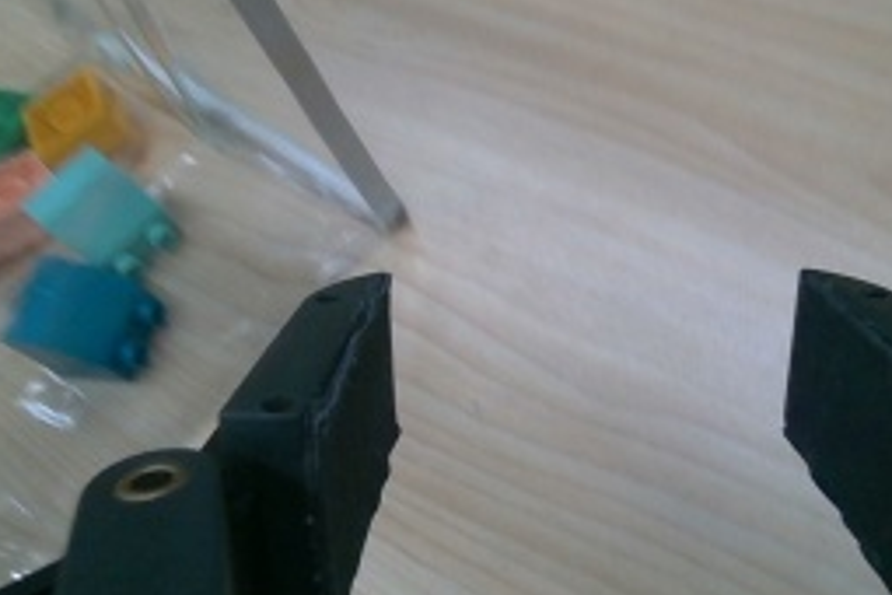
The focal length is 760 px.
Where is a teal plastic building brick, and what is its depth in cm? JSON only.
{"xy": [92, 208], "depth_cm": 26.7}
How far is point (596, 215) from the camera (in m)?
0.268
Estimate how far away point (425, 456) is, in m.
0.234
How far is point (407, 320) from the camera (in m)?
0.258
